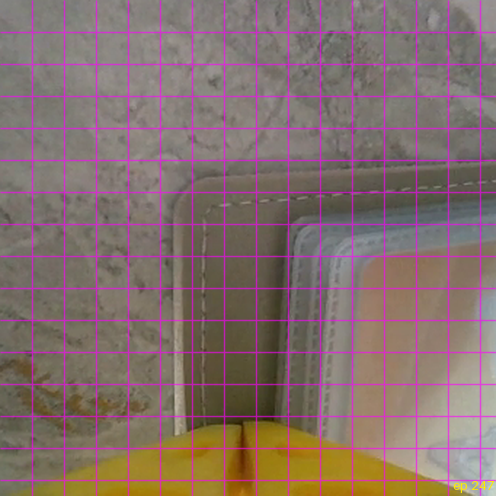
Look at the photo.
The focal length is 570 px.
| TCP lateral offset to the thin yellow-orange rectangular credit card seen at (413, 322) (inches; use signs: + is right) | 1.1 |
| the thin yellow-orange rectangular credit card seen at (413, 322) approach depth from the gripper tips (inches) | 0.3 |
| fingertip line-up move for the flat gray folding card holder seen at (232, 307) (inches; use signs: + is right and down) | 0.0, -1.0 |
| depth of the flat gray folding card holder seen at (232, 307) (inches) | 3.4 |
